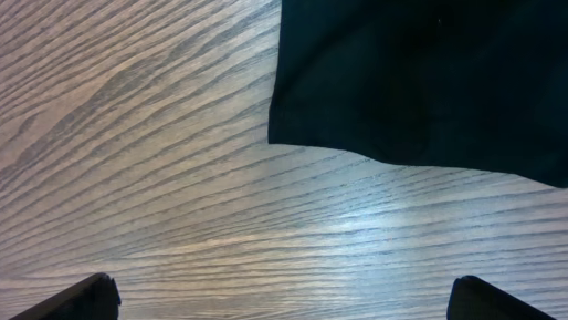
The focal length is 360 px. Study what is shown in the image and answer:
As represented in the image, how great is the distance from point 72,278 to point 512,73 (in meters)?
0.354

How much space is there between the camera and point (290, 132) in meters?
0.170

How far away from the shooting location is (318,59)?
6.08 inches

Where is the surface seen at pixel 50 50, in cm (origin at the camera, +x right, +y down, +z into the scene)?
(-13.0, -6.1, 19.8)

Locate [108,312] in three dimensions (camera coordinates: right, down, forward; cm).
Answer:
(-4.5, 3.9, 9.1)

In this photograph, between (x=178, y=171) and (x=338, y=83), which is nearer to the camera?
(x=338, y=83)

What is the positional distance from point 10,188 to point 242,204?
191mm

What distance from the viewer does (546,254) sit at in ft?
0.599

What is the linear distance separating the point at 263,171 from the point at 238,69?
0.190 feet

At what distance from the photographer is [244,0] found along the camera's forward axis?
0.519ft

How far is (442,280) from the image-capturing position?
0.683 ft

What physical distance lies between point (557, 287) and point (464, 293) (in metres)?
0.149

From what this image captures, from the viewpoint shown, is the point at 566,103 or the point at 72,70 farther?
the point at 72,70

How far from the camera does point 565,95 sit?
139mm

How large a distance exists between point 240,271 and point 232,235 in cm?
3.4

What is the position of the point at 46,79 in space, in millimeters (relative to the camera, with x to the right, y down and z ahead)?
(-139, -47, 208)

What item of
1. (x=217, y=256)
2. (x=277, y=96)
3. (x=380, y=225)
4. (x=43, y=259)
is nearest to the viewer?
(x=277, y=96)

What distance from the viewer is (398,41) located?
0.142 metres

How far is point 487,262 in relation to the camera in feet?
0.637

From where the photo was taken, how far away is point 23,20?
0.193 m

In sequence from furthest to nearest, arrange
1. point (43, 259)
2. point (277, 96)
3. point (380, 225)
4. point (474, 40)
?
point (43, 259) → point (380, 225) → point (277, 96) → point (474, 40)

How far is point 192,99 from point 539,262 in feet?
0.662

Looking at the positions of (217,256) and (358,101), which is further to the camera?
(217,256)
